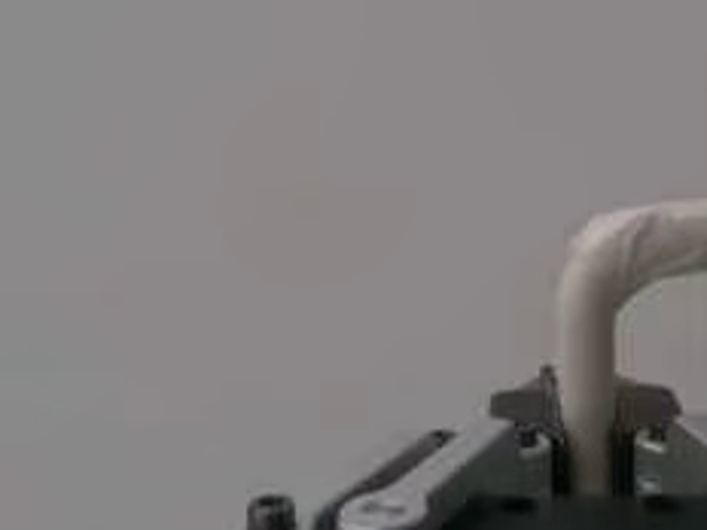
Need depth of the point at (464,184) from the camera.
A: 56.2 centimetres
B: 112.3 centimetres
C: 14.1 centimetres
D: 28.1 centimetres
A

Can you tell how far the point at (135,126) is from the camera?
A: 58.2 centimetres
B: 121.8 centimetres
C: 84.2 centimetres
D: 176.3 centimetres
A

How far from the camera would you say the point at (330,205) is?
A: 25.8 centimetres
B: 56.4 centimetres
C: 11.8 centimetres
B

